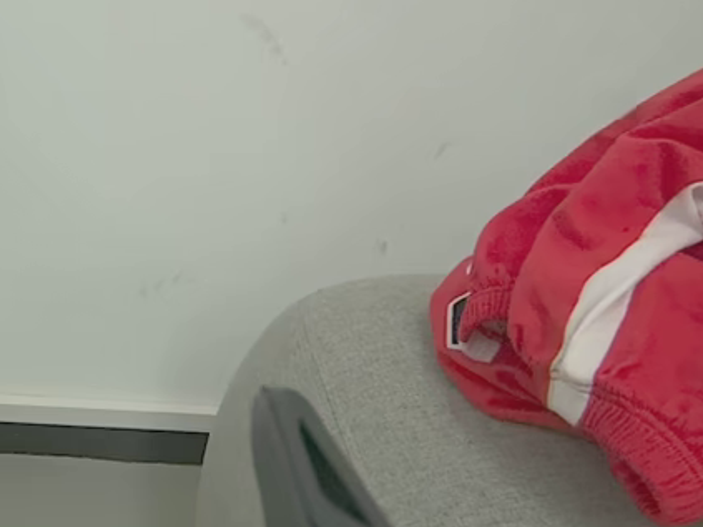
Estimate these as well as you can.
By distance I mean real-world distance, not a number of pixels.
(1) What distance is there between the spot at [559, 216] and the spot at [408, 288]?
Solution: About 5.4 inches.
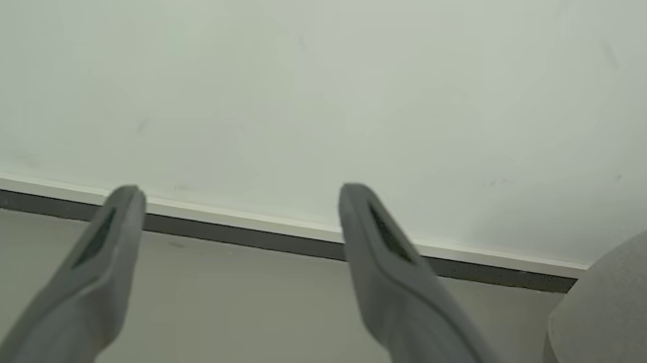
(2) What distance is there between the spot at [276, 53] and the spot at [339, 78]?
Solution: About 3.8 inches.
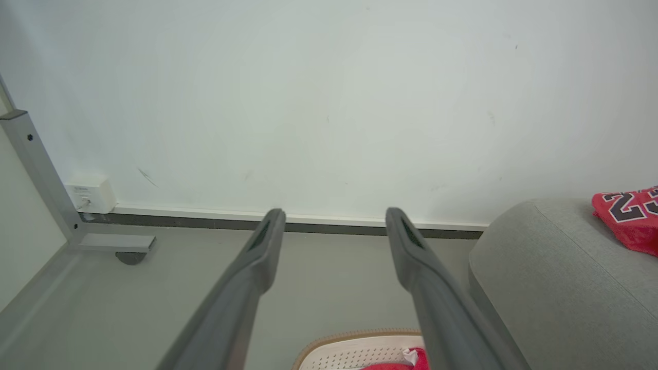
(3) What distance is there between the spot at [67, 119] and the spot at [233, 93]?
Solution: About 16.2 inches.
